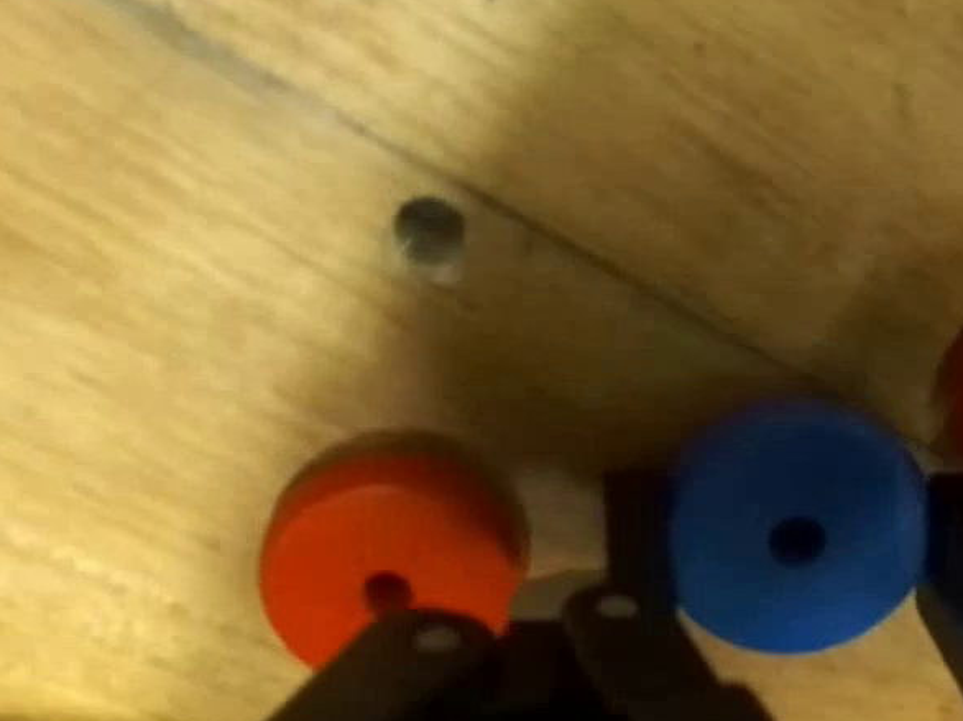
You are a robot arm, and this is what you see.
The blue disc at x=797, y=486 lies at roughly 15.1cm from the camera.
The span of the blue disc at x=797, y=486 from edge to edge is 3.3cm.
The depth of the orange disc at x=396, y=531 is 15.8cm.
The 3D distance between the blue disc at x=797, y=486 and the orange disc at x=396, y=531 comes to 5.2cm.
